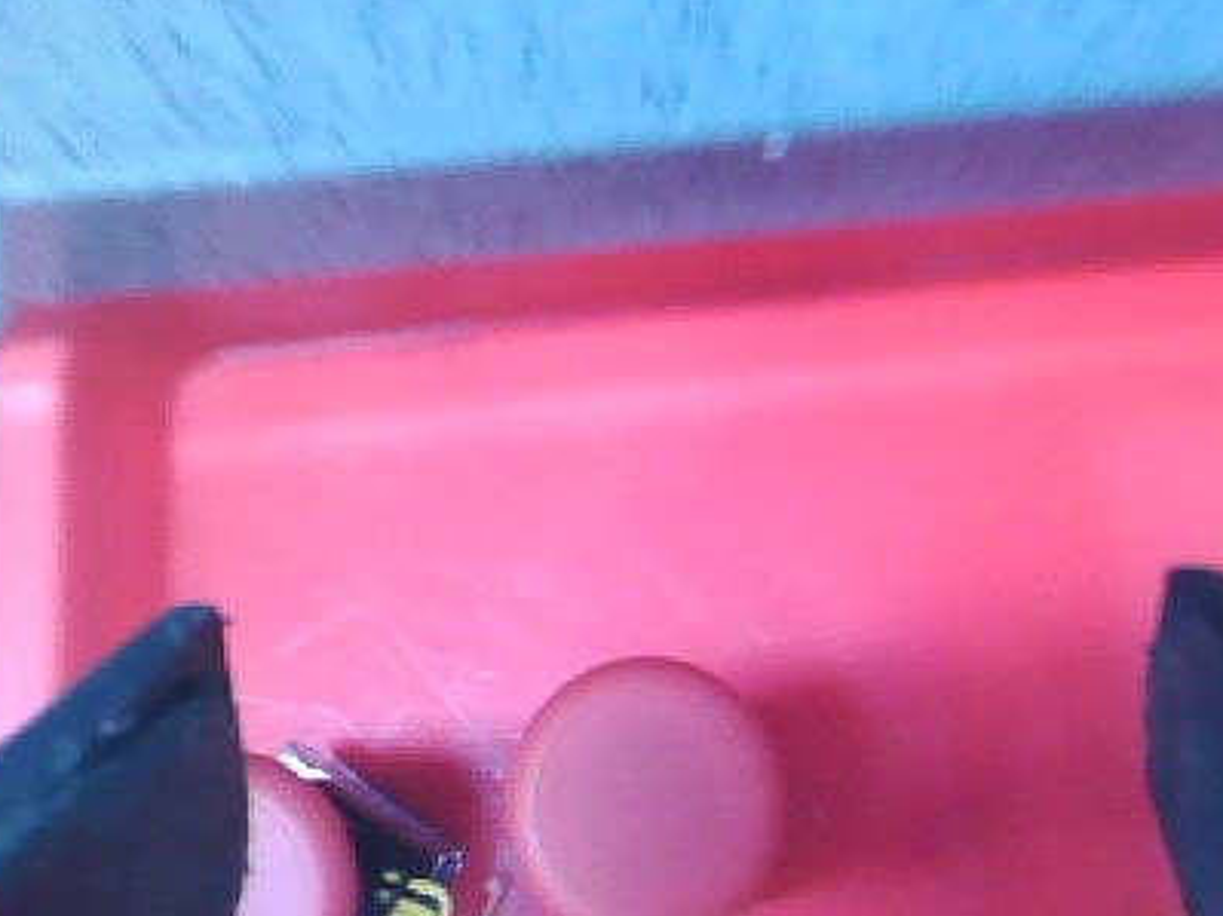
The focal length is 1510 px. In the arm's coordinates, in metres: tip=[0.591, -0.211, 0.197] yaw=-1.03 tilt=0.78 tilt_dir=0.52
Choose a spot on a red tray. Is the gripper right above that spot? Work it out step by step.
Red tray: at (936, 424)
Going straight down, the gripper lands at: (701, 817)
Gap right in the picture ≈ 0.049 m
Gap up in the picture ≈ 0.079 m
Picture right, in the arm's axes = (cos(yaw), sin(yaw)) = (cos(-1.03), sin(-1.03)) = (0.515, -0.857)
Picture up, in the arm's axes = (-sin(yaw), cos(yaw)) = (0.857, 0.515)
Move = gap right × picture right + gap up × picture up = 0.049 × (0.515, -0.857) + 0.079 × (0.857, 0.515) = (0.093, -0.001) m
New position = tip + move = (0.591, -0.211) + (0.093, -0.001) = (0.684, -0.212) m
Length of the move = √(0.093² + (-0.001)²) = 0.093 m
Lined up (within 0.02 m)? 0.093 ≥ 0.02, so no
